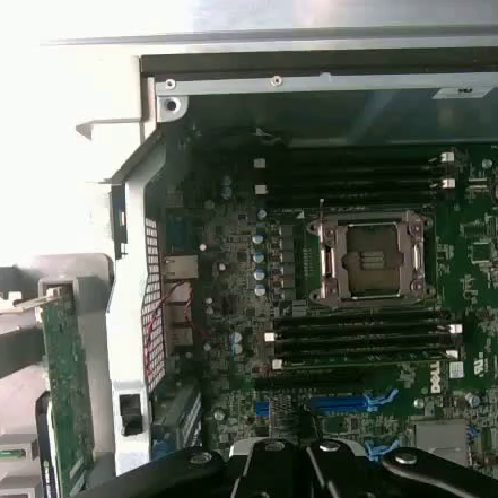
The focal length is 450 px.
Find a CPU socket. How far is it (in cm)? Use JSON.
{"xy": [370, 251], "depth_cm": 35.9}
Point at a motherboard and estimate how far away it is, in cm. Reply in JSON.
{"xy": [350, 288], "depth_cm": 35.8}
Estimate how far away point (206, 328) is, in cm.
35.5
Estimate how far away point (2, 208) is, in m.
0.370
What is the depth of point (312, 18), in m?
0.366
